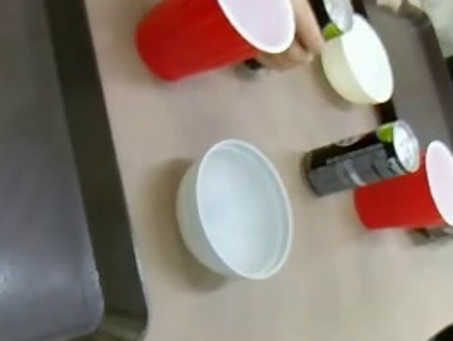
[INFO] grip width for the can at (376,156): 45 mm.
[INFO] the red cup at (228,12) observed depth: 417 mm.
[INFO] the can at (376,156) distance to camera: 558 mm.
[INFO] estimated 3D distance, the red cup at (228,12) to the bowl at (231,196): 166 mm.
